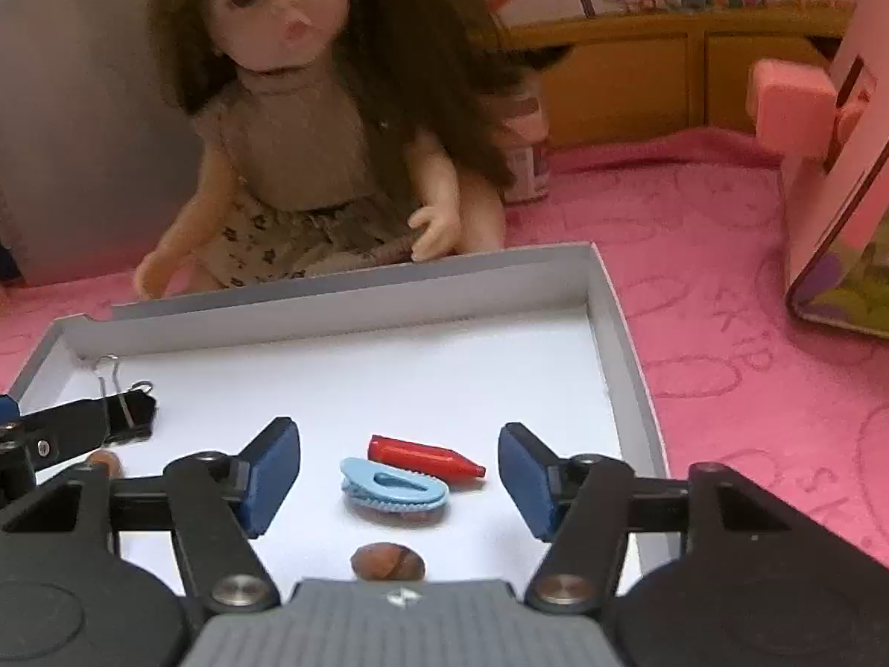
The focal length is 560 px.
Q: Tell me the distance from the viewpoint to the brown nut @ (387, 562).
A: Approximately 6 in.
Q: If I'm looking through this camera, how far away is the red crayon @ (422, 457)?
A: Approximately 8 in.
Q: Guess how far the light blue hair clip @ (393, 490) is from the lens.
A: Approximately 7 in.
